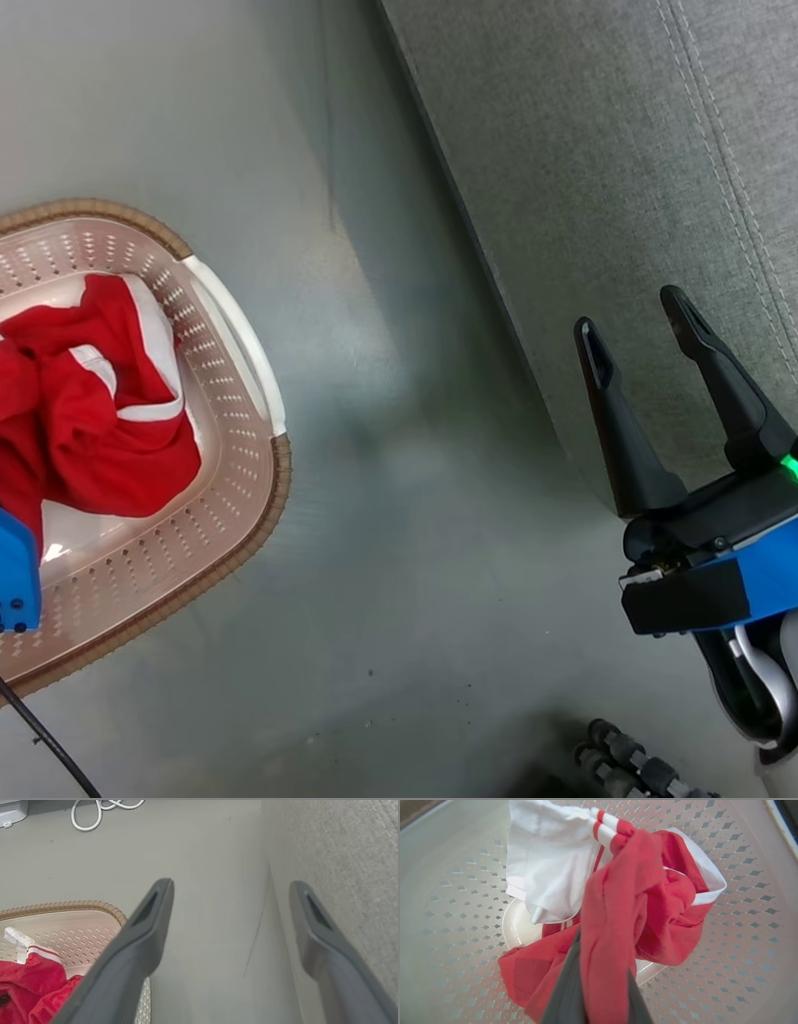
- quick q: the spot at (178,951) farther from cam than the spot at (23,945)?
- yes
- Tell me the distance between the camera and the spot at (64,846). No need to be exact.
- about 69 cm
- depth of the spot at (105,980)
No need to be exact.
- about 7 cm
- Find the depth of the spot at (262,917). No need to be exact.
- about 50 cm
- How far does the spot at (64,846) sit from the spot at (262,917)? No need to be exact.
- about 49 cm
- How far does the camera sit from the spot at (35,927)? No need to be exact.
- about 42 cm
- In three-dimensional space, how far apart are the spot at (237,1019) and the spot at (23,945)? No need to be exact.
- about 31 cm
- What distance is the spot at (237,1019) from the camera at? No need to be exact.
- about 43 cm
